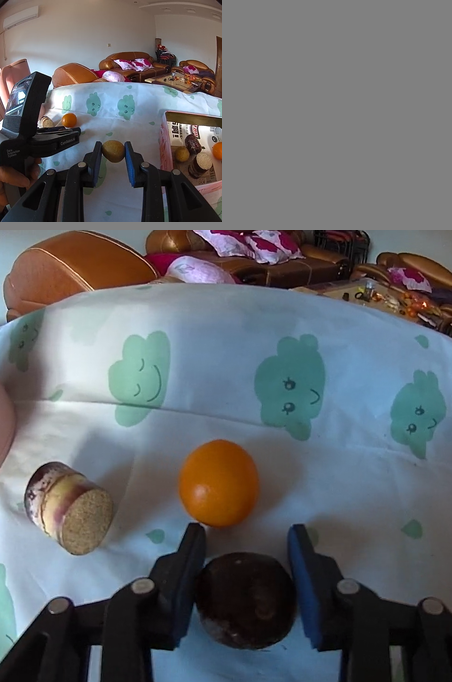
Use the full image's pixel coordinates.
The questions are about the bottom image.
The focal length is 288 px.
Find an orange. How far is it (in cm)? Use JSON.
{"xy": [219, 483], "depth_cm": 11.3}
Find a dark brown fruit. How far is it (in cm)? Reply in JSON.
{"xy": [245, 599], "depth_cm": 8.6}
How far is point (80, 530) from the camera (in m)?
0.100
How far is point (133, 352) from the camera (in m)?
0.161
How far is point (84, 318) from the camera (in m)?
0.156
